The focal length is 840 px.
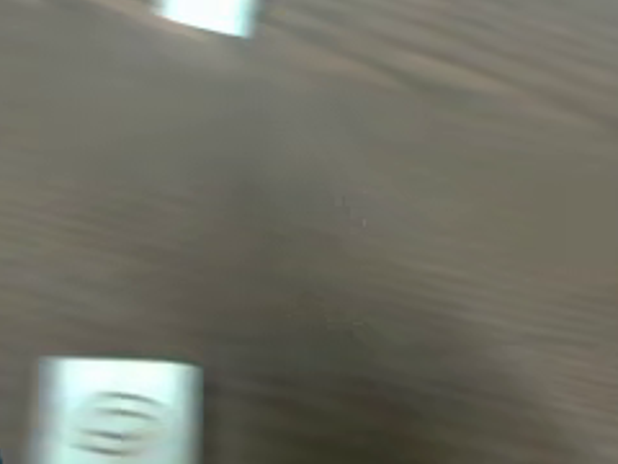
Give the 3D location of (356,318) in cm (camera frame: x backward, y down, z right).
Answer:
(-25.2, 2.5, 1.5)

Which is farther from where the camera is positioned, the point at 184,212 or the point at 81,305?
the point at 184,212

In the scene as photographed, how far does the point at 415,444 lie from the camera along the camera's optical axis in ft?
0.763

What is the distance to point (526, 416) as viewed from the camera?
0.801 ft

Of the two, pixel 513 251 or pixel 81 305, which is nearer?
pixel 81 305

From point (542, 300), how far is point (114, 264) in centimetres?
13.3

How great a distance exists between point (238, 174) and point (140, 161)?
3.1 centimetres

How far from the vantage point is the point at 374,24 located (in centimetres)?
32.9

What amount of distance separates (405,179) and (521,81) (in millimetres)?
78

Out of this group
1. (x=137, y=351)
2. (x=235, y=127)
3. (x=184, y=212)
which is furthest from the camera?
(x=235, y=127)

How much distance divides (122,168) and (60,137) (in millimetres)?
22

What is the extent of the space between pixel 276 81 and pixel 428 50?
0.219ft

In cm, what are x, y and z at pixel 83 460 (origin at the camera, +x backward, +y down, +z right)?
(-18.6, 4.8, -4.7)

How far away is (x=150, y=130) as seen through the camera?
0.277 metres

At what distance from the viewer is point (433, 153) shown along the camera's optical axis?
29.5 centimetres

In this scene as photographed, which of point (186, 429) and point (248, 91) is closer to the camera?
point (186, 429)

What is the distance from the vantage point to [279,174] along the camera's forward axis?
0.907 ft

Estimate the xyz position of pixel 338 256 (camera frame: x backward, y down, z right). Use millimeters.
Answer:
(-263, 7, 10)

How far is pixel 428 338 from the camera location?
25.2 cm

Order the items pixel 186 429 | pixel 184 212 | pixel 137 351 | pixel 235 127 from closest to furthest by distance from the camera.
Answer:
pixel 186 429 → pixel 137 351 → pixel 184 212 → pixel 235 127

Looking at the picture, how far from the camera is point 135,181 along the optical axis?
26.4 cm

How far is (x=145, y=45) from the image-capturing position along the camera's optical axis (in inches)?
11.72

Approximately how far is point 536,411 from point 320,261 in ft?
0.255
